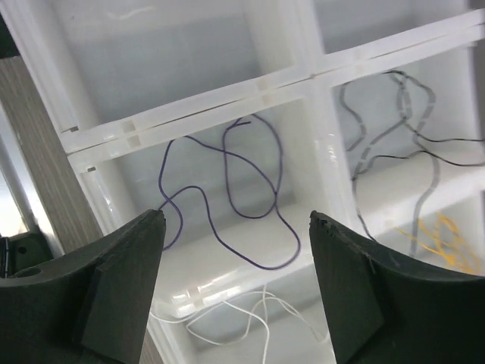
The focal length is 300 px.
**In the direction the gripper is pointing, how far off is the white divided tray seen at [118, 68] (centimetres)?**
Approx. 14.6 centimetres.

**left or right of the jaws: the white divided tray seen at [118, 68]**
Left.

